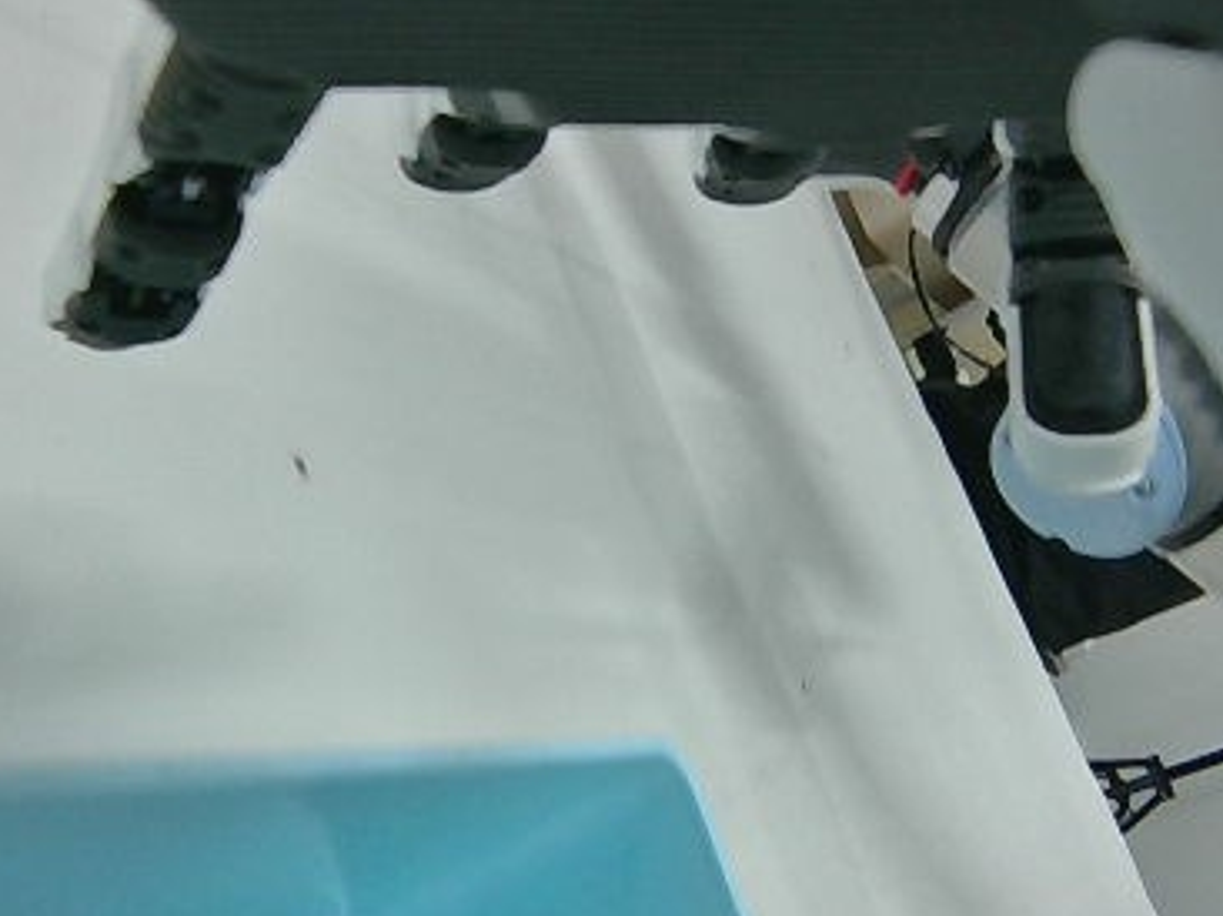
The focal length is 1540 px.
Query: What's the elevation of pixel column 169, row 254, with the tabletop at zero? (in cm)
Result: 15.7
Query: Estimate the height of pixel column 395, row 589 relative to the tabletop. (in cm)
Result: 0.0
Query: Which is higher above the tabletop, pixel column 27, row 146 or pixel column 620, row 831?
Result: pixel column 620, row 831
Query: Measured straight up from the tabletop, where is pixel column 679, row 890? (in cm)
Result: 9.4
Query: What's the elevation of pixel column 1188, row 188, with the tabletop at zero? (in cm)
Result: 25.9
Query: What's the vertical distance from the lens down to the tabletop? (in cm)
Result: 25.8
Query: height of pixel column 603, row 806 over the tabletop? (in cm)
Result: 8.2
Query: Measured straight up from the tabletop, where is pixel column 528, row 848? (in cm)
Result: 5.7
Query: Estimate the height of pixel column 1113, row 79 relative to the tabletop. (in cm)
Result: 25.8
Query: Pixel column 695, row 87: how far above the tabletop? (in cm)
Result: 23.4
